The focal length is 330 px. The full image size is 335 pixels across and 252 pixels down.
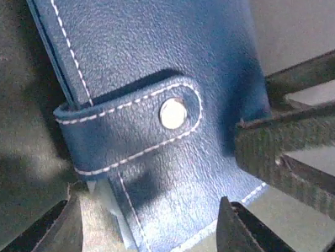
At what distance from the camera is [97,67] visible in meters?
0.088

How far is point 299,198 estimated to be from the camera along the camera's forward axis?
111mm

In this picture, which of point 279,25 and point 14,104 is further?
point 279,25

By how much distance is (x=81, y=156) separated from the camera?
0.296 ft

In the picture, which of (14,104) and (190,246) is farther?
(190,246)

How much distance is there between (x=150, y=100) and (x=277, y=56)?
0.091 meters

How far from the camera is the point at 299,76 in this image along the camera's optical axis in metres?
0.138

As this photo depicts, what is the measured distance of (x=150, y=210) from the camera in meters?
0.106

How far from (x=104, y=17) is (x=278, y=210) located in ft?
0.470

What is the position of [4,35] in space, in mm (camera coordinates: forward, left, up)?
(89, 46, 26)

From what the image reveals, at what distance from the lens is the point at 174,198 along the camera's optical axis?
0.110 meters

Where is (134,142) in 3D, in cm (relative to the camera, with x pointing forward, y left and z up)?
(9.6, 1.0, -0.5)

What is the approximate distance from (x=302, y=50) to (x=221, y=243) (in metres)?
0.118

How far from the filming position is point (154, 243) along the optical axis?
10.9cm

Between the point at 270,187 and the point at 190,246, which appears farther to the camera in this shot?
the point at 270,187

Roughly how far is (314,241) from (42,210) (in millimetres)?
173

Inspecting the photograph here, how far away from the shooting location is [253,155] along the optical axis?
11.5 centimetres
